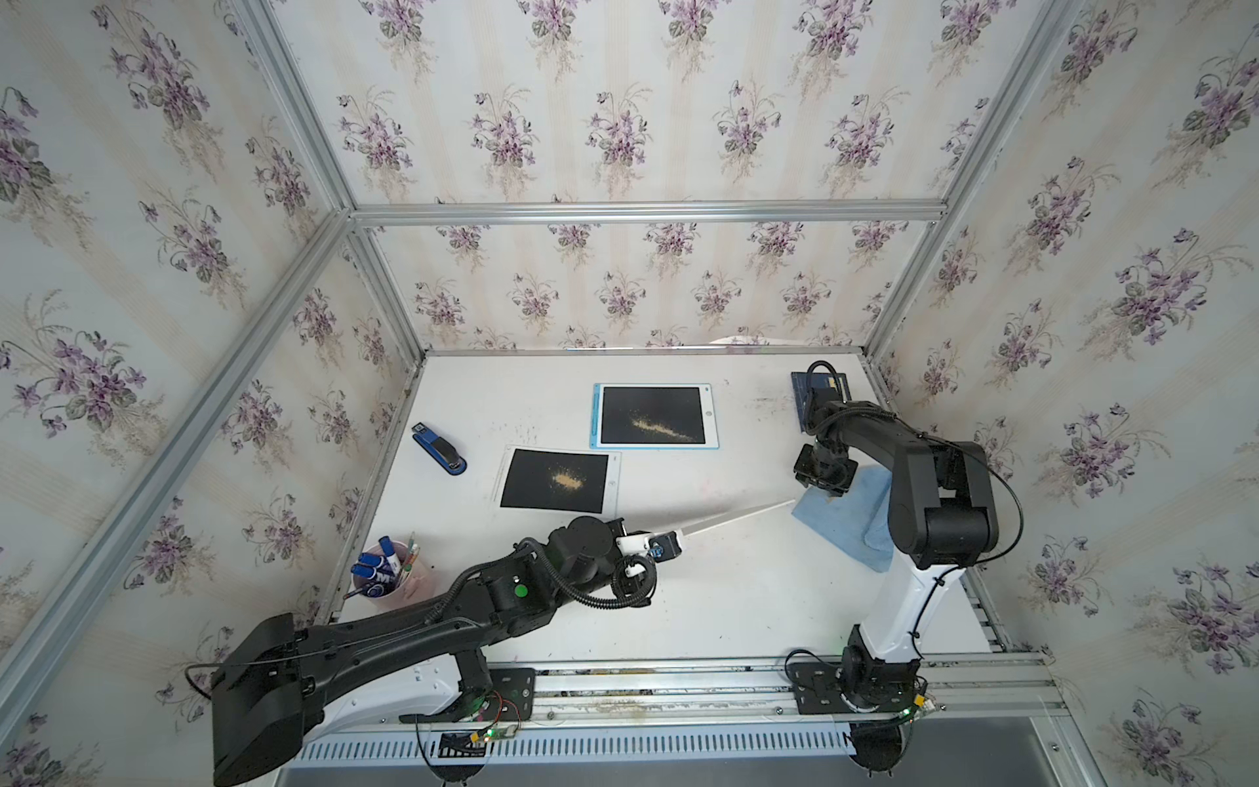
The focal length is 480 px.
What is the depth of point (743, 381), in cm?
118.1
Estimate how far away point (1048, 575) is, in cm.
78.3
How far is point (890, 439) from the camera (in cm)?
60.8
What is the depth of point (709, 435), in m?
1.06
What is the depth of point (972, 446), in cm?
54.6
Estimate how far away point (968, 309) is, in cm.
94.9
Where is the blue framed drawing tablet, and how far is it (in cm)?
(657, 416), 110.6 cm
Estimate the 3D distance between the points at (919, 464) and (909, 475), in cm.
1.8
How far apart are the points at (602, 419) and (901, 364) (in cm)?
75.8
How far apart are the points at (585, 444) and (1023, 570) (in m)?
0.83
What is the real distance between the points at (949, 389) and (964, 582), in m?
0.39
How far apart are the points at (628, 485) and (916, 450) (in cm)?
56.5
